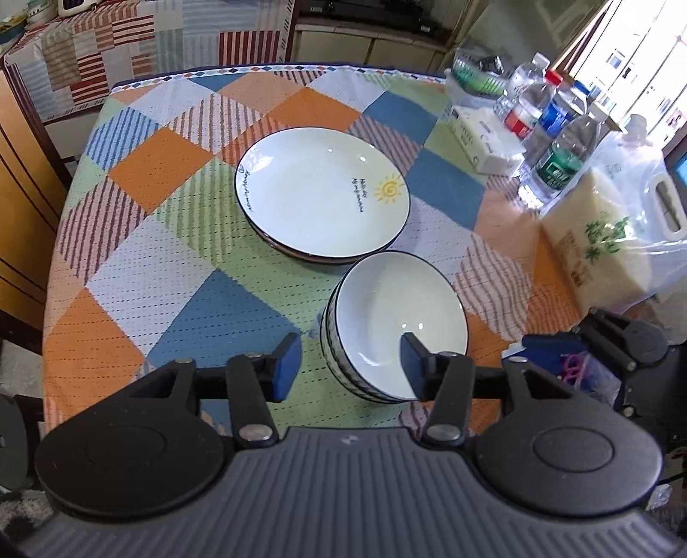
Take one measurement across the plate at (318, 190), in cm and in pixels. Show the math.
Physical size ≈ 20.1 cm
Edge pixels: (235, 177), (409, 210)
Size in pixels = sqrt((409 - 235)^2 + (210 - 177)^2) = 177 px
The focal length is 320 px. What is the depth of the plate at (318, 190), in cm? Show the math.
Distance from the camera = focal length * physical size / size in pixels = 320 * 20.1 / 177 = 36.3 cm
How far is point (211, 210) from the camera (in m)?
0.362
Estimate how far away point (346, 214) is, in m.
0.370
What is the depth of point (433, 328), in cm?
26.4
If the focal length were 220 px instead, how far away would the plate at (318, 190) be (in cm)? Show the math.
Distance from the camera = focal length * physical size / size in pixels = 220 * 20.1 / 177 = 25.0 cm
